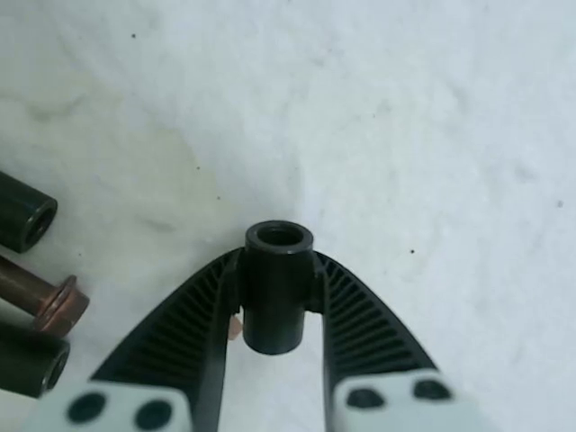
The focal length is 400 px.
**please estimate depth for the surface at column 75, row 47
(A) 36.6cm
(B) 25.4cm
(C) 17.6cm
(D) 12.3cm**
D

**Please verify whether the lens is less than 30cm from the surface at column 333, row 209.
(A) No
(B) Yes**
B

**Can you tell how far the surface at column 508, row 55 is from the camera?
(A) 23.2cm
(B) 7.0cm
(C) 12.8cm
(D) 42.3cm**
C

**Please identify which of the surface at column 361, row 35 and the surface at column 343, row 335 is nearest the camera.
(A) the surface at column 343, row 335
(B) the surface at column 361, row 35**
A

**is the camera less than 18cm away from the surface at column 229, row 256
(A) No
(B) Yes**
B

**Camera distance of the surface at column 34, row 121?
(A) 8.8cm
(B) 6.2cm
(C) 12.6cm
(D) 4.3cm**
C

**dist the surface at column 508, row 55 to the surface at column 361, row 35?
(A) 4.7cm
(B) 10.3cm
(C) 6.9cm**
A

